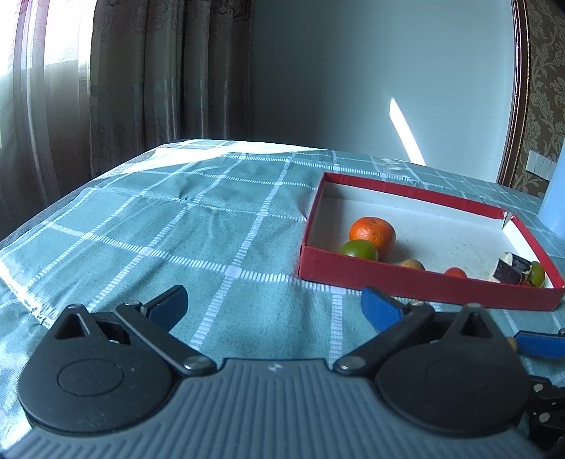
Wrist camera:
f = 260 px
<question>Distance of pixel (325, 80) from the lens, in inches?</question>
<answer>About 41.1 inches from the camera.</answer>
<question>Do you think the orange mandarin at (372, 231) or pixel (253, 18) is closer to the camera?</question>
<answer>the orange mandarin at (372, 231)</answer>
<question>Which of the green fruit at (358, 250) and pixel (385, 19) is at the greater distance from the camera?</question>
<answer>Pixel (385, 19).</answer>
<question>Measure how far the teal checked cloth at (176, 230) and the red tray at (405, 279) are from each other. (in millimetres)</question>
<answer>227 millimetres</answer>
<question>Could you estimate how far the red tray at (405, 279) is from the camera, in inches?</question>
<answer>The depth is 7.3 inches.</answer>
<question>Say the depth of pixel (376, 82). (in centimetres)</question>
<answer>Roughly 95.1 centimetres.</answer>
